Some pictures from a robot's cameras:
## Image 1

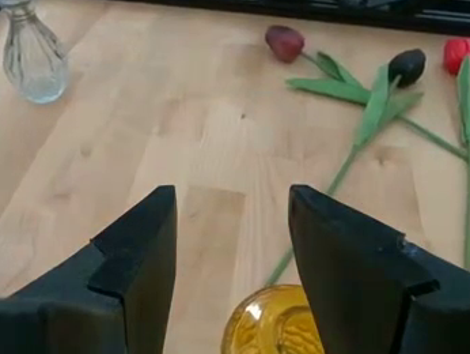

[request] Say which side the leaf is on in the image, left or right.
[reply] right
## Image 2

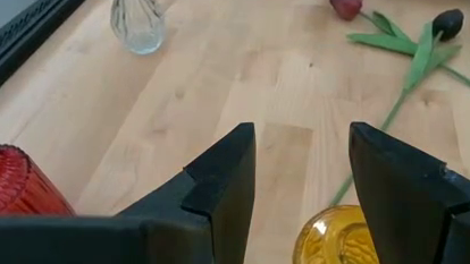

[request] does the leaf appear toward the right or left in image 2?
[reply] right
